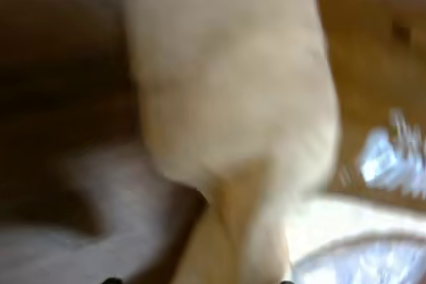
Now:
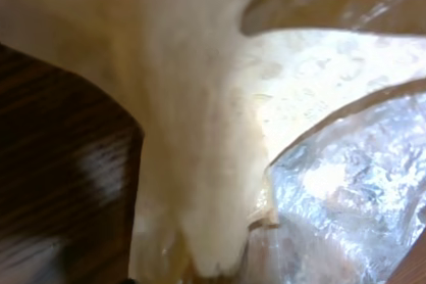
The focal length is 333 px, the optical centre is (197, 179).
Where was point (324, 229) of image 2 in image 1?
out of view
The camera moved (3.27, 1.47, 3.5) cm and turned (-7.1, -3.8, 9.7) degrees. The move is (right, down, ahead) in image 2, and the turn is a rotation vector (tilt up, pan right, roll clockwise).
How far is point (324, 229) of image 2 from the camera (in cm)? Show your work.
In image 1: out of view, so can't triangulate
Depth by eye ≈ 13.6 cm
